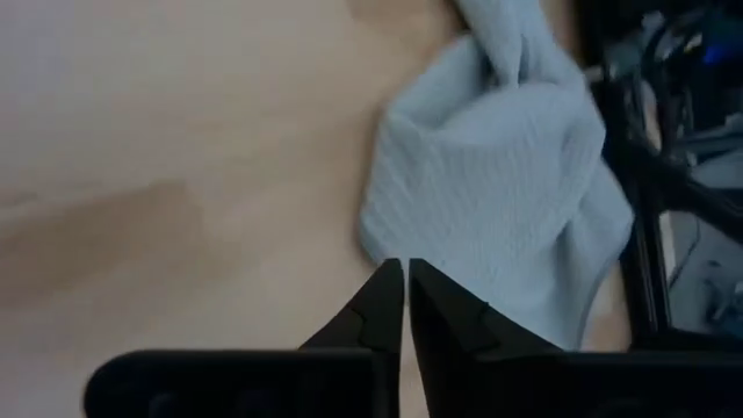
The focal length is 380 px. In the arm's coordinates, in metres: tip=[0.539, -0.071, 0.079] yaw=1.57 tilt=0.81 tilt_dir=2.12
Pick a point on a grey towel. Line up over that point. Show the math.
Grey towel: at (510, 185)
Where the gripper would land: (283, 260)
Error right in the image ≈ 0.146 m
Error up in the image ≈ 0.042 m
Image right, in the arm's axes = (cos(yaw), sin(yaw)) = (cos(1.57), sin(1.57)) = (0.001, 1.000)
Image up, in the arm's axes = (-sin(yaw), cos(yaw)) = (-1.000, 0.001)
Move = error right × image right + error up × image up = 0.146 × (0.001, 1.000) + 0.042 × (-1.000, 0.001) = (-0.042, 0.146) m
Goal = tip + move = (0.539, -0.071) + (-0.042, 0.146) = (0.497, 0.075) m
Distance to move = √((-0.042)² + 0.146²) = 0.152 m
Lined up before moving (within 0.02 m)? 0.152 ≥ 0.02, so no
